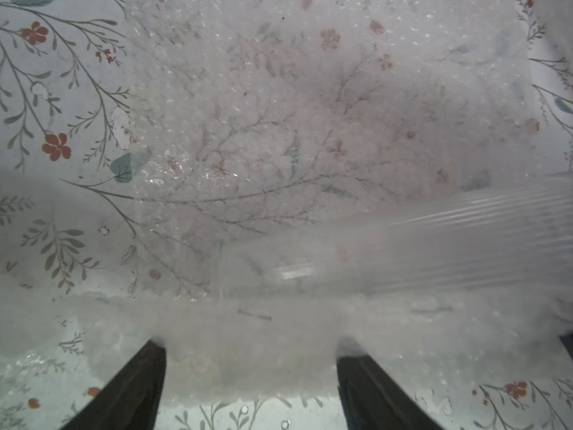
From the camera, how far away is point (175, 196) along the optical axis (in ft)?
0.516

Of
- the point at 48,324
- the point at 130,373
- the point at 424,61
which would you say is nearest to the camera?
the point at 130,373

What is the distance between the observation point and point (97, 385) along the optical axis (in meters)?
0.140

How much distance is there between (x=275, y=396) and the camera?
15.8 centimetres

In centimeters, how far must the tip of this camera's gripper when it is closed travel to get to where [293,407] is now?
9.9

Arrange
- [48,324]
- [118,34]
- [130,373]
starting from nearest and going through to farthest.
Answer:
[130,373], [48,324], [118,34]

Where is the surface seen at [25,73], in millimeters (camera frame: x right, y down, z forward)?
(-179, -92, 143)

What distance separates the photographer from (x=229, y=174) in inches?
6.52

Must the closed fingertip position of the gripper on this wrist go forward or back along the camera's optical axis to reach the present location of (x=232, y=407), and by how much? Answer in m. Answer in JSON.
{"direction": "forward", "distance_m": 0.060}

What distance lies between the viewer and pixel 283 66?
0.585 ft

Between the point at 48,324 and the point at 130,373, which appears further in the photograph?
the point at 48,324

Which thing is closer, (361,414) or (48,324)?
(361,414)

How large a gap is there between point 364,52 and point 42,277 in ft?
0.891

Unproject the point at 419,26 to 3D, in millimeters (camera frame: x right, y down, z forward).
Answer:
(102, -138, 201)

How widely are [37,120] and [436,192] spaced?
287mm

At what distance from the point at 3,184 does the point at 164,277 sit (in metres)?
0.121

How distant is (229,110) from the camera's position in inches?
6.63

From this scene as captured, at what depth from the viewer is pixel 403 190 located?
18.9cm

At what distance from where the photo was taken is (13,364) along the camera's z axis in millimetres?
131

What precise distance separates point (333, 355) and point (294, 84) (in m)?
0.180

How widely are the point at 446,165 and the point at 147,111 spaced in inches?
8.77

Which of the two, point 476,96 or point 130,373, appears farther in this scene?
point 476,96

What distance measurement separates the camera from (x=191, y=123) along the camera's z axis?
163mm

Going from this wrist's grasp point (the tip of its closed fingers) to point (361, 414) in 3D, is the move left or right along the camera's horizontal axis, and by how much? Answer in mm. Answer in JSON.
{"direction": "right", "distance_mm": 36}

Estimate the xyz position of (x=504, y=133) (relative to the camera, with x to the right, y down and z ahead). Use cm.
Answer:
(16.6, -5.9, 20.7)

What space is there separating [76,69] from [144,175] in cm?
8.5

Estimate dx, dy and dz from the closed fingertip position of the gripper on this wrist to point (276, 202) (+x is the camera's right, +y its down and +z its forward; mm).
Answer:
(4, -58, 76)
